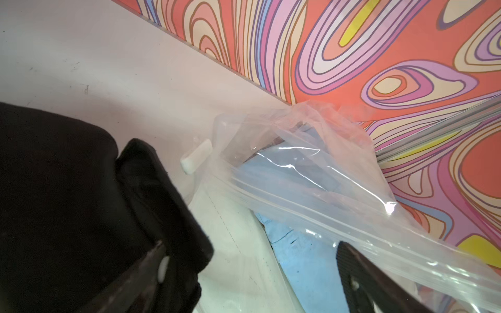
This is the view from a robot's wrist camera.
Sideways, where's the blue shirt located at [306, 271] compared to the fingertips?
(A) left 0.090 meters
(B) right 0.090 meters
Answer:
B
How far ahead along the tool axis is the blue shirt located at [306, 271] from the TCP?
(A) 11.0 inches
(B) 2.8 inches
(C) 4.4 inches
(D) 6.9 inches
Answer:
C
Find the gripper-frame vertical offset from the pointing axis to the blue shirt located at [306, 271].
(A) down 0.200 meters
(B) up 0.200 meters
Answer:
A
